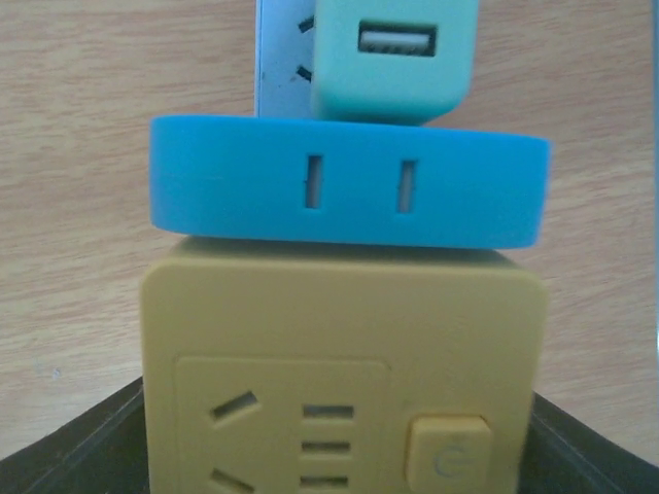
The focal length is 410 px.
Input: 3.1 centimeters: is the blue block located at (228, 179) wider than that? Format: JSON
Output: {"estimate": false}
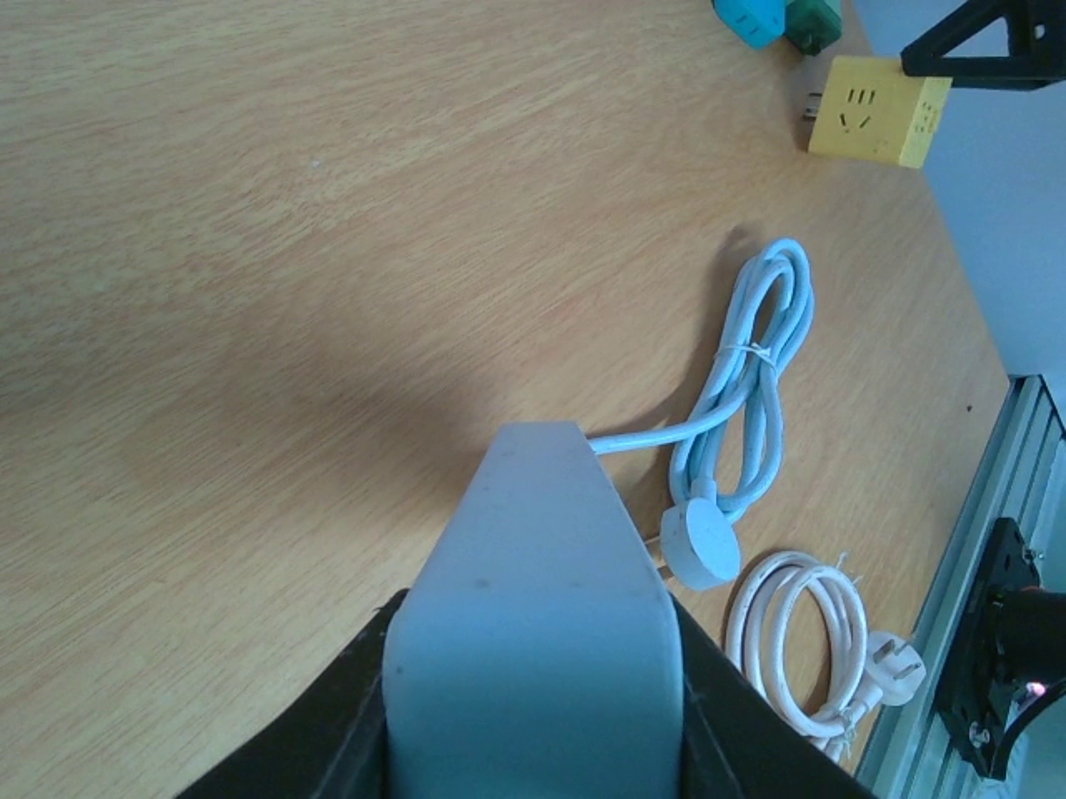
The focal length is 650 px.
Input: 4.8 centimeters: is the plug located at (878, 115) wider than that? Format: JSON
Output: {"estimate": true}
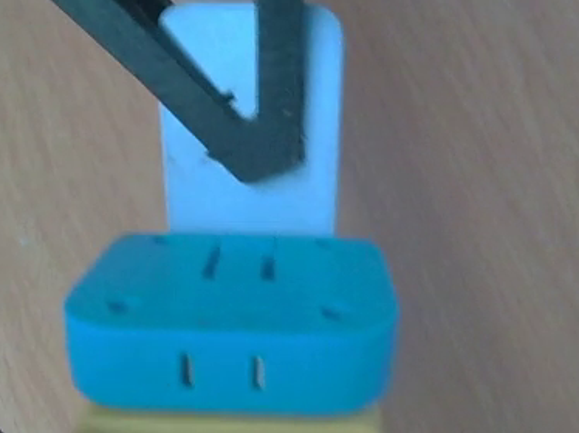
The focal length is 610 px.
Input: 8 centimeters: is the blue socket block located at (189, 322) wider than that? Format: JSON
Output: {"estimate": false}
